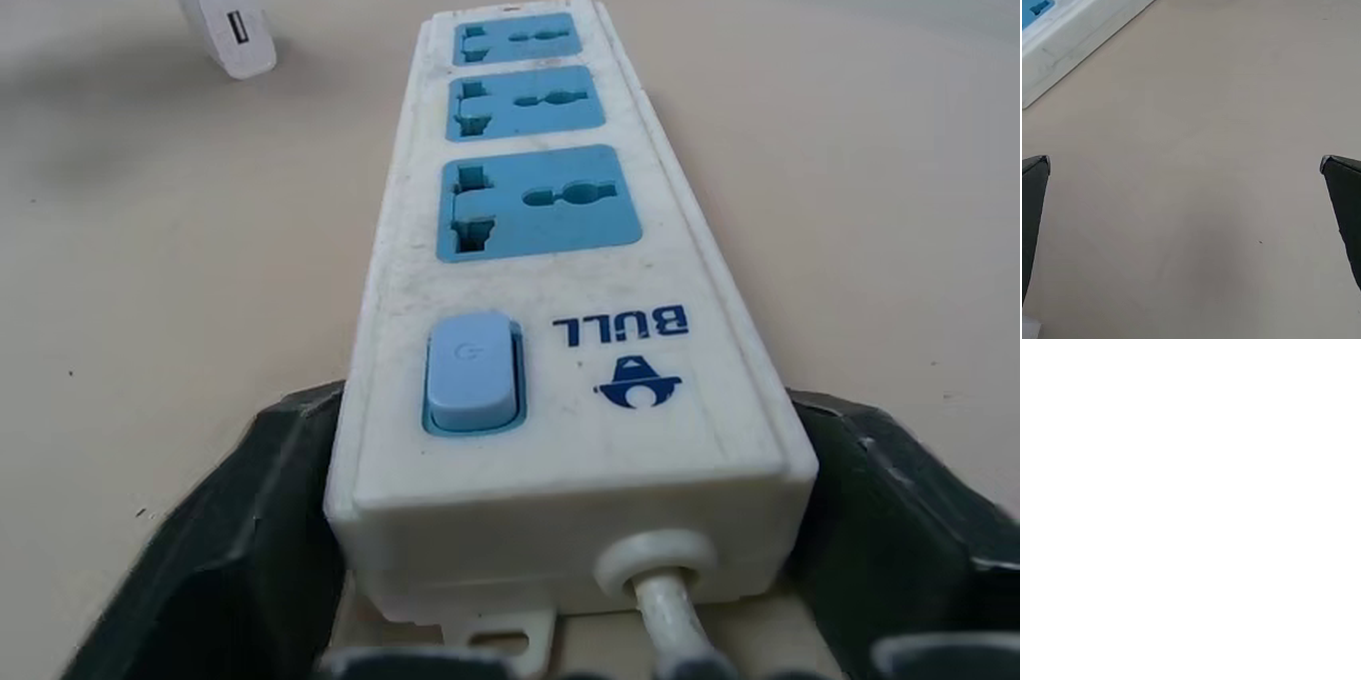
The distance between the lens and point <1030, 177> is 8.8 centimeters.
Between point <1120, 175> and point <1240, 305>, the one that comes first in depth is point <1240, 305>.
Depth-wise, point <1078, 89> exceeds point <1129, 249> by 4.0 centimeters.
